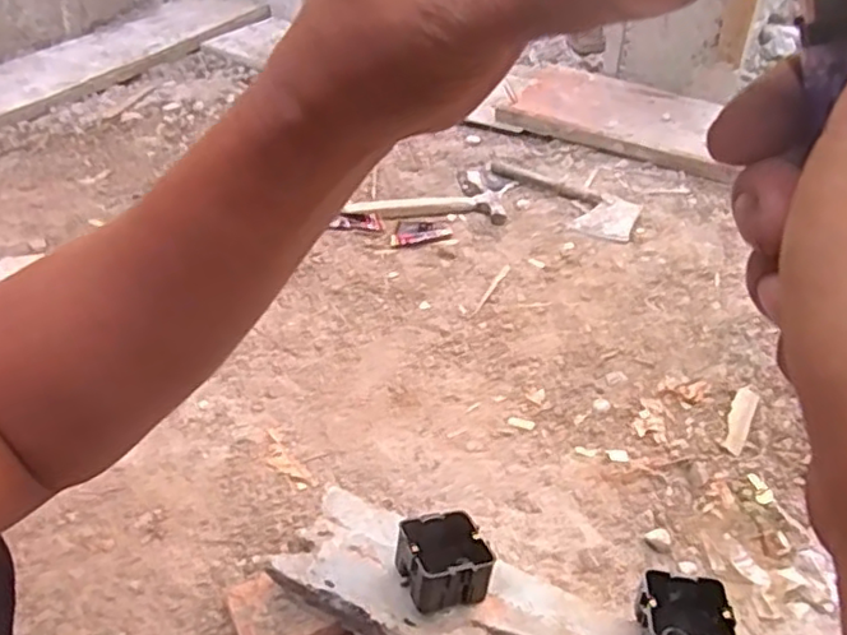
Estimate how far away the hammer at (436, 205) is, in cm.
145.0
